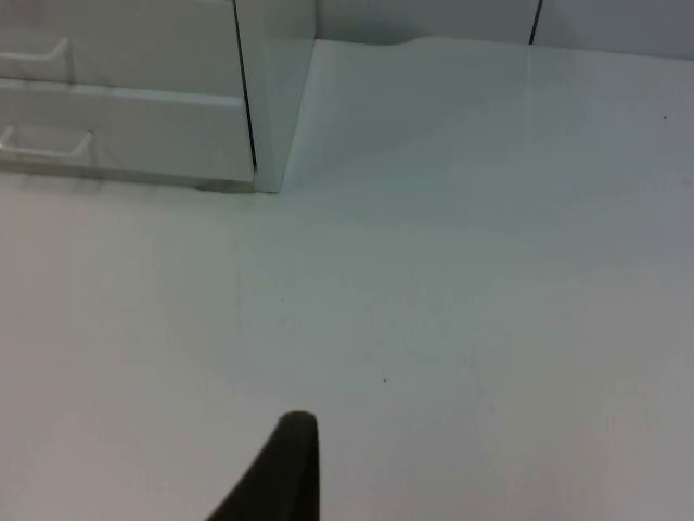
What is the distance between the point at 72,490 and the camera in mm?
401

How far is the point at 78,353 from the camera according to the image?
464 mm

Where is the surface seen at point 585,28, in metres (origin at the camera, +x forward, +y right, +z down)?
(0.705, 0.253, -0.265)

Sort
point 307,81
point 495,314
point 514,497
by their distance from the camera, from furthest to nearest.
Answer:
point 307,81, point 495,314, point 514,497

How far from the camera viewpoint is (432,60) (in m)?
0.706

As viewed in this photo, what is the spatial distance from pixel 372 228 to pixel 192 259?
147 mm

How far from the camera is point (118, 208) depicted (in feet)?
1.825

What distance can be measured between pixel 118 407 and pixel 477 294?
10.52 inches

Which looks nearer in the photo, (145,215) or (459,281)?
(459,281)

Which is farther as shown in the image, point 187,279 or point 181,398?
point 187,279

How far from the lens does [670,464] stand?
41.6 centimetres

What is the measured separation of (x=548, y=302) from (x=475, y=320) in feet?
0.194

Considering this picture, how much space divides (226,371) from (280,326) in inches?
2.05

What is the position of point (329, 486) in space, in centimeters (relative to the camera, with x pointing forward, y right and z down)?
(40.4, -1.0, 12.6)

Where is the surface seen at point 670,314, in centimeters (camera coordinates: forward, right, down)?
(49.2, 23.9, 2.6)

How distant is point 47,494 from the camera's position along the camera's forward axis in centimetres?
39.9

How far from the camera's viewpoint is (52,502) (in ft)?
1.299

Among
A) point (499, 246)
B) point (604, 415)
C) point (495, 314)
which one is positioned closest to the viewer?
point (604, 415)

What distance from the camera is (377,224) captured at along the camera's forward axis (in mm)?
549

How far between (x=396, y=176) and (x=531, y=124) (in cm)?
15.3

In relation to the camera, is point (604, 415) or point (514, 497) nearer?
point (514, 497)

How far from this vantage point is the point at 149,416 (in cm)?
43.3

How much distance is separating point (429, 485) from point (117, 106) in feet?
1.161
